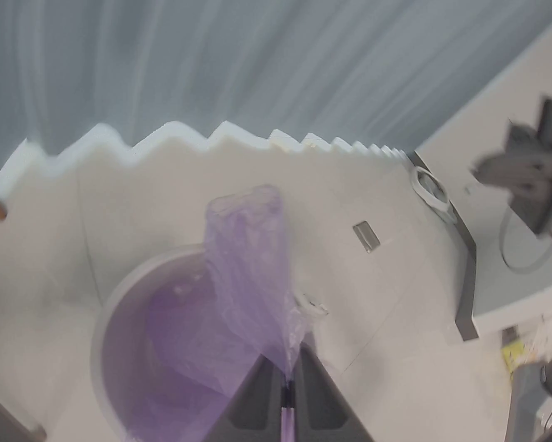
Operator: Give me the depth of pixel x=381, y=159.
Robot: Roughly 134.1 cm
Operator: Give me the depth of pixel x=94, y=159.
Robot: Roughly 43.9 cm
Operator: Give me the depth of pixel x=462, y=332.
Robot: Roughly 81.0 cm
Operator: Give me the depth of pixel x=436, y=174.
Robot: Roughly 163.6 cm
Operator: Give me the depth of pixel x=118, y=80.
Robot: Roughly 35.5 cm
Operator: Give me the depth of pixel x=453, y=320.
Robot: Roughly 84.5 cm
